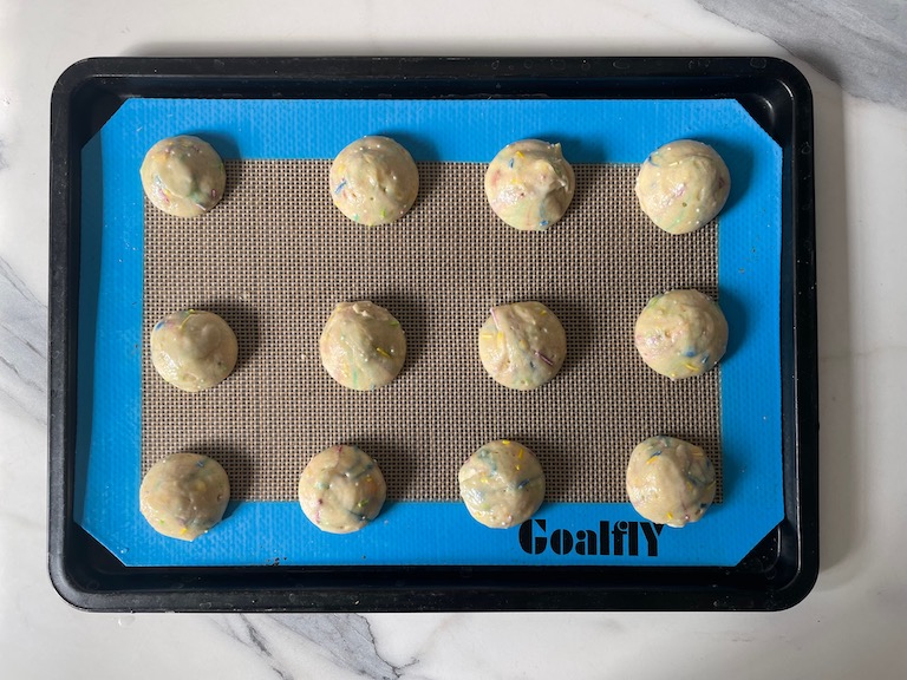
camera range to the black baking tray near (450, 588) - 46cm
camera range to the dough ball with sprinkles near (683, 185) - 46cm
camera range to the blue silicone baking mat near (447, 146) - 48cm
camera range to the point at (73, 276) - 47cm
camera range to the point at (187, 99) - 48cm
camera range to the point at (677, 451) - 46cm
